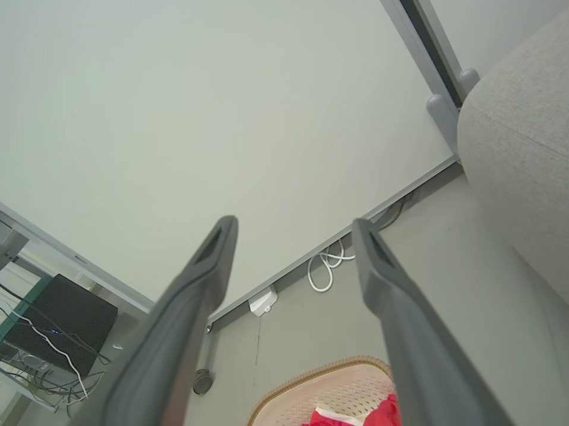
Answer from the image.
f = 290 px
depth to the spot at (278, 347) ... 79 cm
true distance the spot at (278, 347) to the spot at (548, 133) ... 74 cm
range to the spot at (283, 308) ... 88 cm
